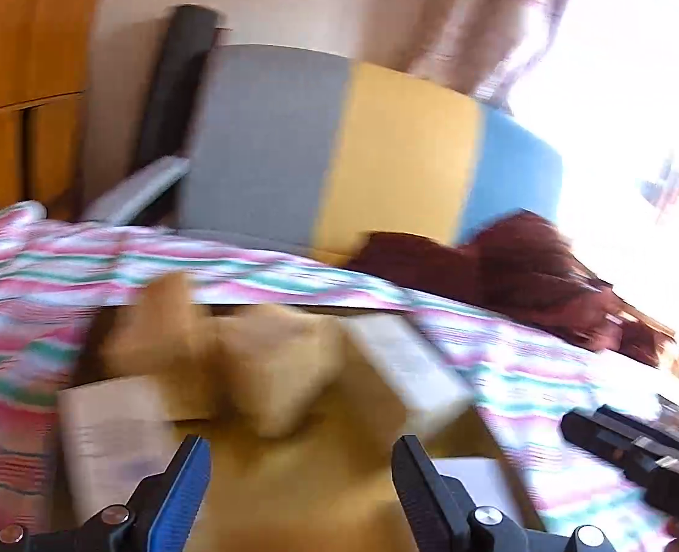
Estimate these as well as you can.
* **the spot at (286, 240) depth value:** 98.7 centimeters.
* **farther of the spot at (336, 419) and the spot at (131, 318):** The spot at (336, 419).
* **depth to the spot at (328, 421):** 26.4 centimeters.
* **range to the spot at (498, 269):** 56.4 centimeters.
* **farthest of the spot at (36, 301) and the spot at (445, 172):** The spot at (445, 172).
